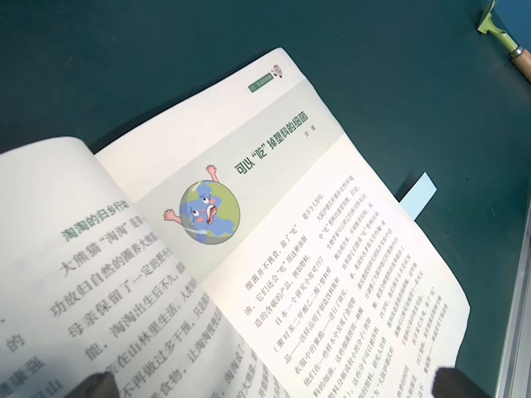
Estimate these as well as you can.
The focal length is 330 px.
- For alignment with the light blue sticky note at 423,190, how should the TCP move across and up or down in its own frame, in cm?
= right 12.7, down 5.1
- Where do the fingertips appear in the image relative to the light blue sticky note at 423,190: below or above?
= below
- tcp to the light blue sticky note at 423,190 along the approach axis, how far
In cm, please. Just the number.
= 18.7
